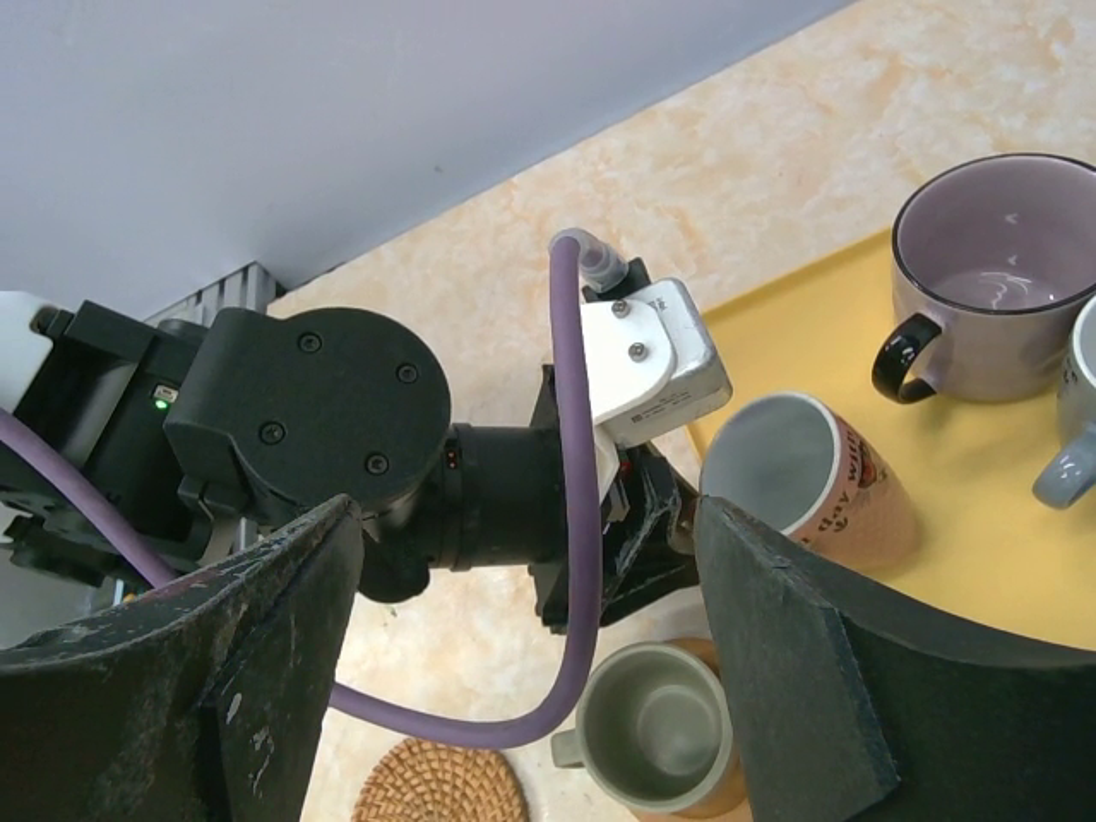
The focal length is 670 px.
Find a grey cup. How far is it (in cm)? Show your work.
Location: (995, 238)
Endpoints: (983, 158), (983, 399)
Span in pixels = 399 − 158 = 241 px
Real span ≈ 11.3 cm
Depth = focal length × real span / span in pixels = 670 × 11.3 / 241 = 31.4 cm
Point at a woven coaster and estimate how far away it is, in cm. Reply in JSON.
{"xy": [423, 780], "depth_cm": 36.2}
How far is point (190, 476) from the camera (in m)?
0.20
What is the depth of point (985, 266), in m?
0.35
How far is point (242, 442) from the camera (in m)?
0.17
